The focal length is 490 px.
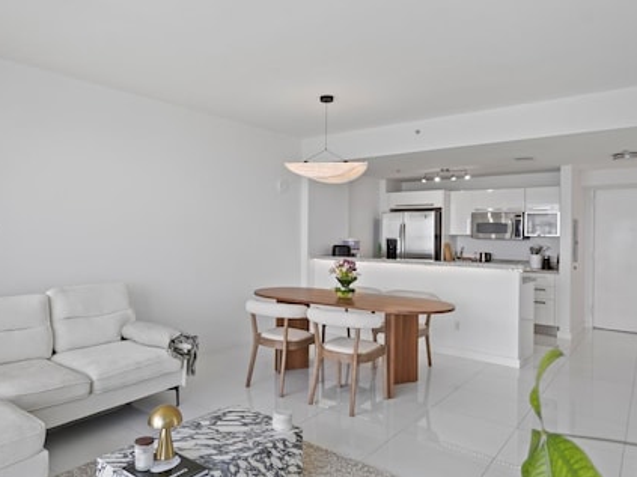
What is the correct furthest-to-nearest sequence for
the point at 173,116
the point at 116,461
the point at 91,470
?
1. the point at 173,116
2. the point at 91,470
3. the point at 116,461

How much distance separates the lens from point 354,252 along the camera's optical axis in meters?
6.98

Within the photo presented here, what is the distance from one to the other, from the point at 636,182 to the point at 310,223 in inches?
176

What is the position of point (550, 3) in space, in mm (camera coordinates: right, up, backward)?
(1272, 1301, -2814)

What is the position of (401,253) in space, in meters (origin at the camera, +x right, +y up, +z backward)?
(1.29, -0.24, -7.95)

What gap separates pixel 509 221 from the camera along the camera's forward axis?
7556 mm

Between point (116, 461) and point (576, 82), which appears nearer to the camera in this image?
point (116, 461)

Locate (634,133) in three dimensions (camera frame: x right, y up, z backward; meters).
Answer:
(2.81, 0.95, -4.64)

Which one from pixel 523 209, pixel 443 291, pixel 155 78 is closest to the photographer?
pixel 155 78

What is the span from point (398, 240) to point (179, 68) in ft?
16.3

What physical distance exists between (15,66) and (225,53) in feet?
5.54

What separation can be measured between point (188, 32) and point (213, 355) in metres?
3.35

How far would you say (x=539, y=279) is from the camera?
6.95 m

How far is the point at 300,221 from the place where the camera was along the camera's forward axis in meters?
6.60

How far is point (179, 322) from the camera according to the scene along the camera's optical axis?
195 inches

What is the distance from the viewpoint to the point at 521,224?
7.45m

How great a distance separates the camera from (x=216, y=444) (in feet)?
7.92

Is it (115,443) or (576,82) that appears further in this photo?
(576,82)

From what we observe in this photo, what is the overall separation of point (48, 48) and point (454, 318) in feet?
15.7

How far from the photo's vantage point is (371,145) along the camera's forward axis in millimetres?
5976

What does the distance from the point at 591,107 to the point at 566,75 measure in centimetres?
70

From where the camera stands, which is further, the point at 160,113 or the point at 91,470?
the point at 160,113

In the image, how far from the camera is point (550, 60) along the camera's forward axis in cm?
371
